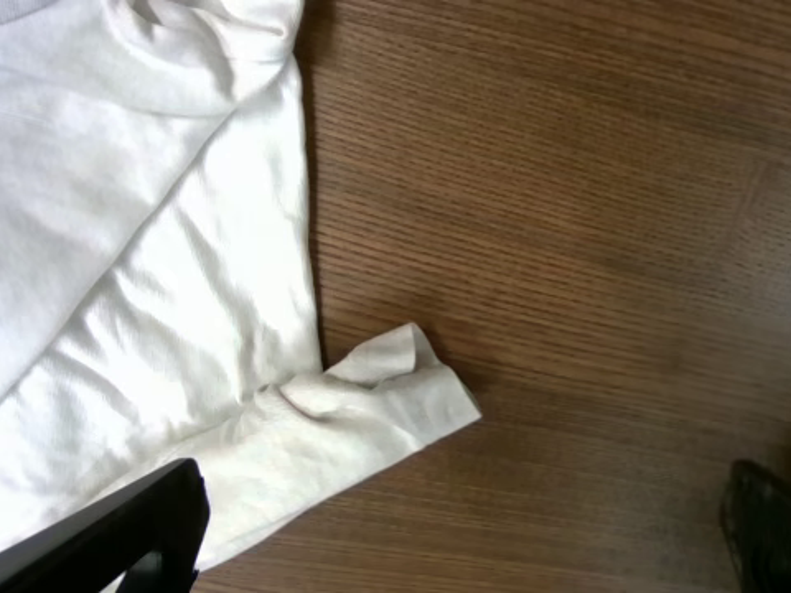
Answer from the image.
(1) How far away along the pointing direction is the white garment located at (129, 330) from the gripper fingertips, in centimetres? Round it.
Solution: Roughly 8 centimetres.
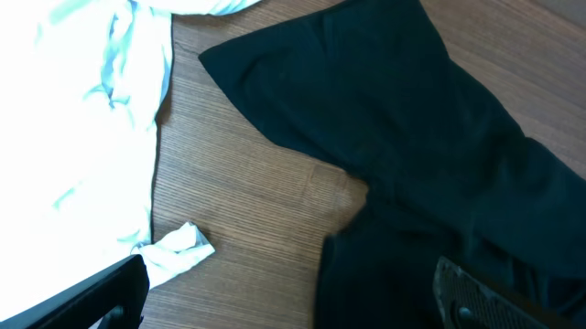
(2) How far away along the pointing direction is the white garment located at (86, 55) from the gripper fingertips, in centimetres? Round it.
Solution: Roughly 19 centimetres.
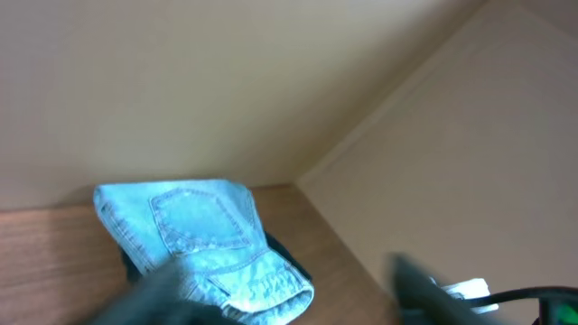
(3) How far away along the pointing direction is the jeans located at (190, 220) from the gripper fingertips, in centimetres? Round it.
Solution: Roughly 26 centimetres.
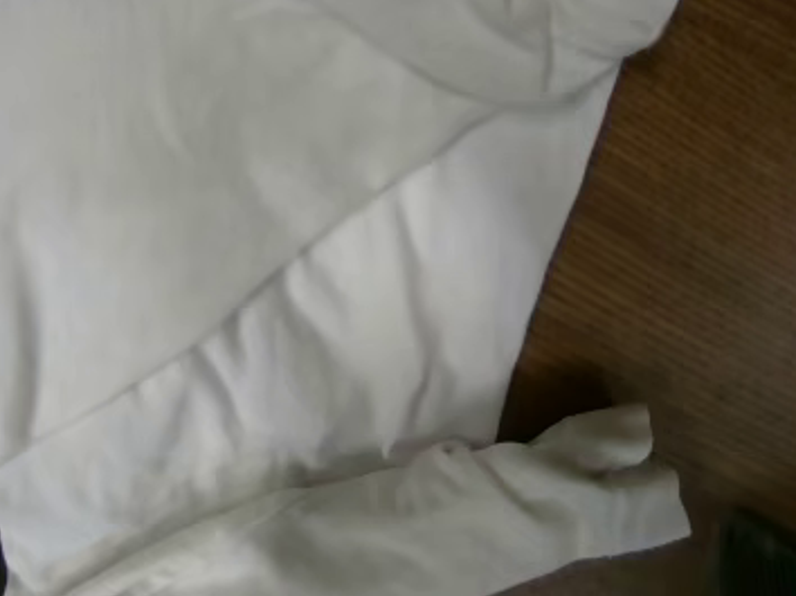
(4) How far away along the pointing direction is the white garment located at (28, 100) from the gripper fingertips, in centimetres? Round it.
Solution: Roughly 8 centimetres.
